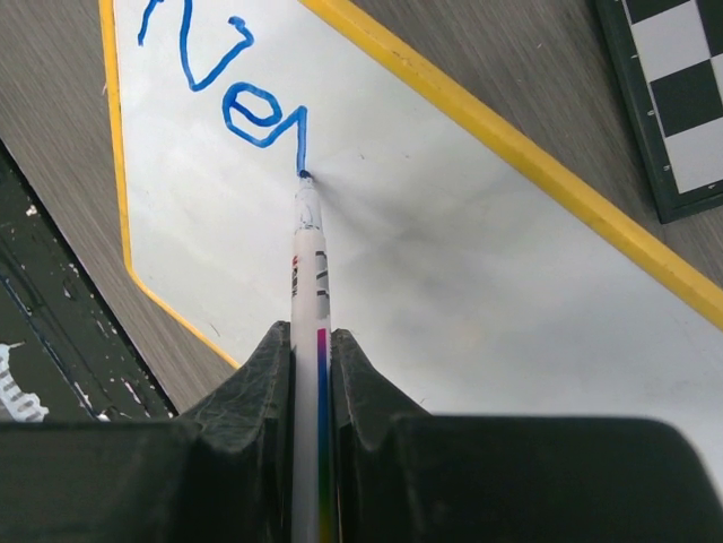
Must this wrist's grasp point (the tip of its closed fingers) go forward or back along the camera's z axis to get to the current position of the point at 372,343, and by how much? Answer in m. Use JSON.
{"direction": "forward", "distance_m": 0.067}

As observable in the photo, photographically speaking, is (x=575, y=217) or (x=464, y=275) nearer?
(x=575, y=217)

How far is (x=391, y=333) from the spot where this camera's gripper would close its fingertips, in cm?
6.0

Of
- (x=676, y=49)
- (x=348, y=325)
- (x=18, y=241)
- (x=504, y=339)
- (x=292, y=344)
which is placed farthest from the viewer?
(x=18, y=241)

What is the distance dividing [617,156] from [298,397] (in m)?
0.316

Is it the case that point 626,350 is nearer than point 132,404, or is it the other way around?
point 626,350

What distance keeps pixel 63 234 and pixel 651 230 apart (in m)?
0.430

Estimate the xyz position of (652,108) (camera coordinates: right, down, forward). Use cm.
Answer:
(17.8, -10.0, 31.4)

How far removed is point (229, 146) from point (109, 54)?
64 mm

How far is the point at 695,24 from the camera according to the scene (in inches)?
12.04

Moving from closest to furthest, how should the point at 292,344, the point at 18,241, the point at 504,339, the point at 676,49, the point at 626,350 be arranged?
the point at 292,344
the point at 626,350
the point at 504,339
the point at 676,49
the point at 18,241

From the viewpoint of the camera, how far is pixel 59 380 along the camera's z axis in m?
0.382

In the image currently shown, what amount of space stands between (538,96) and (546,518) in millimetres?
348

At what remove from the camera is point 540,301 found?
5.82 inches

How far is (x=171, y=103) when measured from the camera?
7.34 inches

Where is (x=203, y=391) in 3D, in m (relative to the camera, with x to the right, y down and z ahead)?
(-0.126, 0.096, 0.379)

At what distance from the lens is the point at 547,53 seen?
0.331m

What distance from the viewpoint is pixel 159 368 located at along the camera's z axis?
379mm

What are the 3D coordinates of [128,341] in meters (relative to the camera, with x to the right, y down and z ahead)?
(-0.188, 0.056, 0.378)

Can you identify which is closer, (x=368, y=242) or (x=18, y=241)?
(x=368, y=242)

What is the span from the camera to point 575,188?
0.120 meters

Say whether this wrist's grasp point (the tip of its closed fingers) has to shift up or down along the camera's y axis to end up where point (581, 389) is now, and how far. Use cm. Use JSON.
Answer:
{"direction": "down", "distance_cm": 1.9}

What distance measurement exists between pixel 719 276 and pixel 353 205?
0.306 metres

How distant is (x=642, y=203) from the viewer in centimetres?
34.2

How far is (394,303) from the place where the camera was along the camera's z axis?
0.615 feet

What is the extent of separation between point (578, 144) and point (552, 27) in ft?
0.253

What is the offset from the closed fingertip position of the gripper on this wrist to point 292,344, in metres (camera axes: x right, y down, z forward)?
(-0.002, -0.002, -0.032)
